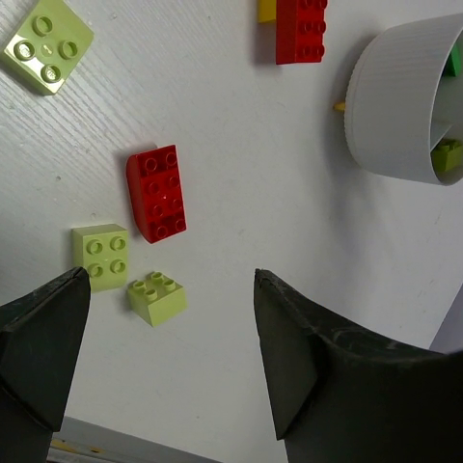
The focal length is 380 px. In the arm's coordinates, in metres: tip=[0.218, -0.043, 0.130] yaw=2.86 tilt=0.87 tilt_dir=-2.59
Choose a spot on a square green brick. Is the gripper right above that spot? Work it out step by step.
Square green brick: at (52, 39)
Where the gripper would land: (58, 218)
Gap right in the image ~ -0.003 m
Gap up in the image ~ 0.101 m
Image right, in the arm's axes = (cos(yaw), sin(yaw)) = (cos(2.86), sin(2.86)) = (-0.961, 0.278)
Image up, in the arm's axes = (-sin(yaw), cos(yaw)) = (-0.278, -0.961)
Move = gap right * image right + gap up * image up = -0.003 * (-0.961, 0.278) + 0.101 * (-0.278, -0.961) = (-0.025, -0.098) m
Target = tip + move = (0.218, -0.043) + (-0.025, -0.098) = (0.193, -0.141) m
Distance to move = sqrt((-0.025)**2 + (-0.098)**2) = 0.101 m
Lined up (within 0.02 m)? 0.101 >= 0.02, so no
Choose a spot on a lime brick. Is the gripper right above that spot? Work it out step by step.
Lime brick: at (157, 298)
Where the gripper would land: (58, 218)
Gap right in the image ~ 0.055 m
Gap up in the image ~ -0.060 m
Image right, in the arm's axes = (cos(yaw), sin(yaw)) = (cos(2.86), sin(2.86)) = (-0.961, 0.278)
Image up, in the arm's axes = (-sin(yaw), cos(yaw)) = (-0.278, -0.961)
Move = gap right * image right + gap up * image up = 0.055 * (-0.961, 0.278) + (-0.060) * (-0.278, -0.961) = (-0.036, 0.073) m
Target = tip + move = (0.218, -0.043) + (-0.036, 0.073) = (0.182, 0.030) m
Distance to move = sqrt((-0.036)**2 + 0.073**2) = 0.081 m
Lined up (within 0.02 m)? 0.081 >= 0.02, so no
